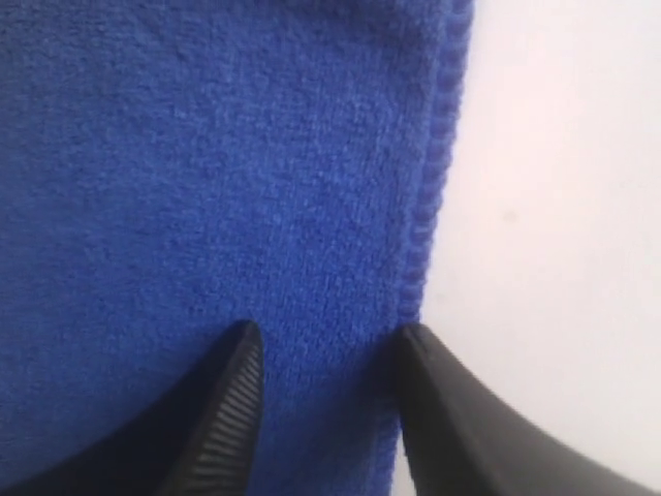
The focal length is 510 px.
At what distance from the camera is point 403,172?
0.101 meters

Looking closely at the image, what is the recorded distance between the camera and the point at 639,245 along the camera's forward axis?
0.103 meters

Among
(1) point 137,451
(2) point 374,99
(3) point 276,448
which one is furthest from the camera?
(3) point 276,448

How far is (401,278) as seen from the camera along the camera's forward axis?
10.7 centimetres

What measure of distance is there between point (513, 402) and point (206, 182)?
0.084 metres

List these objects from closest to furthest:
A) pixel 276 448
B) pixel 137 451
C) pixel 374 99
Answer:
1. pixel 137 451
2. pixel 374 99
3. pixel 276 448

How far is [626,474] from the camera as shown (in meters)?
0.119

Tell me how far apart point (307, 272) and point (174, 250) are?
1.11 inches

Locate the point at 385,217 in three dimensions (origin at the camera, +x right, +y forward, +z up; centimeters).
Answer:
(1.1, 10.3, 0.2)

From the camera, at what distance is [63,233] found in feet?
0.347

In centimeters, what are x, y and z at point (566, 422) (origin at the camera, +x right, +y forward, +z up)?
(5.4, 11.7, -4.5)

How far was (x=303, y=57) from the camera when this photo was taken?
0.095 meters

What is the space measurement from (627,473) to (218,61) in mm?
128

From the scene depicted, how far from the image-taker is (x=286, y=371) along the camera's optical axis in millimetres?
115

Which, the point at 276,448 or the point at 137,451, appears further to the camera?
the point at 276,448

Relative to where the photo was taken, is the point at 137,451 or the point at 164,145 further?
the point at 164,145

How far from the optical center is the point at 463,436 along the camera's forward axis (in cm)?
7.4

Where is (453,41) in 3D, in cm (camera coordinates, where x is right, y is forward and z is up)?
(2.3, 9.3, 3.4)

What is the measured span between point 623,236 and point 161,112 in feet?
0.309

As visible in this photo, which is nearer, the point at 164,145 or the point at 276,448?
the point at 164,145

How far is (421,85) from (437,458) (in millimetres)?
66

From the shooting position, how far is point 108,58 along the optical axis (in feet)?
0.313

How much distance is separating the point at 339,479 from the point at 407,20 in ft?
0.341
